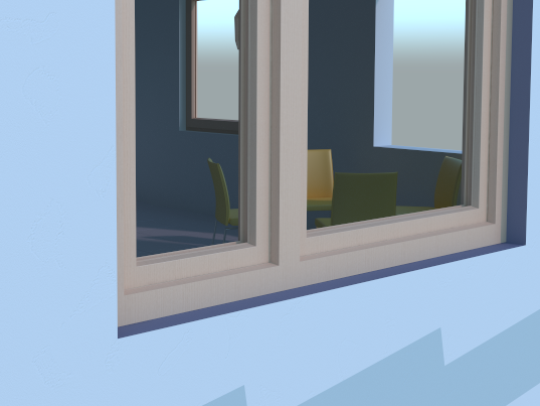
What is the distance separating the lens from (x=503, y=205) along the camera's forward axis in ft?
9.07

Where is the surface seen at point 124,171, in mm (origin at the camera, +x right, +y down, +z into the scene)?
(-299, -64, 1816)

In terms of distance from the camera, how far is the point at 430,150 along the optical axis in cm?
604

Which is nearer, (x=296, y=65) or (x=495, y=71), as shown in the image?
(x=296, y=65)

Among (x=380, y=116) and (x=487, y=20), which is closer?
(x=487, y=20)

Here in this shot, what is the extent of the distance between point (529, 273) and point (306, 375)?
3.20ft

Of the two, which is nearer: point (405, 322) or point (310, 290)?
point (310, 290)

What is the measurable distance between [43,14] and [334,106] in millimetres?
5116

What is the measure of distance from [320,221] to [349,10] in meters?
1.93

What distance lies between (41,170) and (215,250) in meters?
0.56

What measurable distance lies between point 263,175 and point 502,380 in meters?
1.12

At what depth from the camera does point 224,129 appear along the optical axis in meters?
7.57

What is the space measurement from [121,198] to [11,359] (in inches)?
15.2

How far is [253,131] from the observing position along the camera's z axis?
2063mm

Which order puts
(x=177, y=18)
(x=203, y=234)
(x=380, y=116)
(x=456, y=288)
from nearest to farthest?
(x=456, y=288) → (x=380, y=116) → (x=203, y=234) → (x=177, y=18)

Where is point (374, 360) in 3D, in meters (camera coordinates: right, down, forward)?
(0.26, 0.39, 2.30)

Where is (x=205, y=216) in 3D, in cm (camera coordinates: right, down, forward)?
(-56, 11, 769)

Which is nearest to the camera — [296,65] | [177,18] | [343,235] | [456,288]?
[296,65]

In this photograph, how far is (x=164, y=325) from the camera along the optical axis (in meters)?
1.83

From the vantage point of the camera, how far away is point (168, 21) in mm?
7908

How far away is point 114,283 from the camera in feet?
5.64

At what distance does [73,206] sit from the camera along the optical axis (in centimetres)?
164

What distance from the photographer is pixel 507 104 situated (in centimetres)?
273
